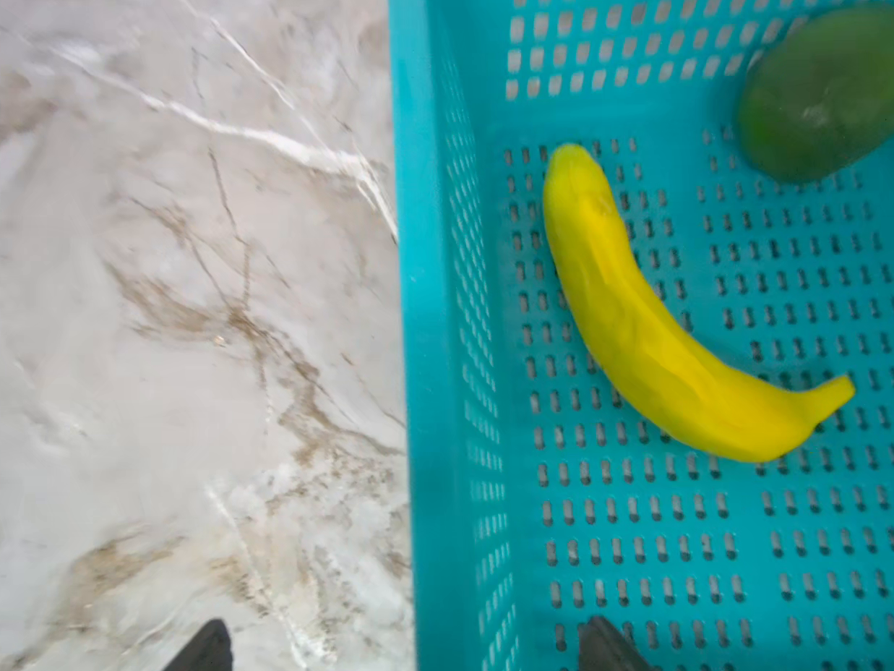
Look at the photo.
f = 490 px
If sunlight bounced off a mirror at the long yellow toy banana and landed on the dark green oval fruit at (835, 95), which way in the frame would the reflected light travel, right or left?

Right

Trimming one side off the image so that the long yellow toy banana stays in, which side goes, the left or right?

Left

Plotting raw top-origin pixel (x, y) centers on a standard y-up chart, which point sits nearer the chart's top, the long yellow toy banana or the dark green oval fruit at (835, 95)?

The long yellow toy banana

